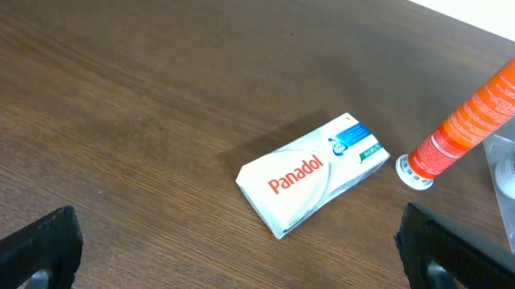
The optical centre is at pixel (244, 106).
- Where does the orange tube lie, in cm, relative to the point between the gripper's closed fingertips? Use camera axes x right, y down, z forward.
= [16.5, -2.9, 13.2]
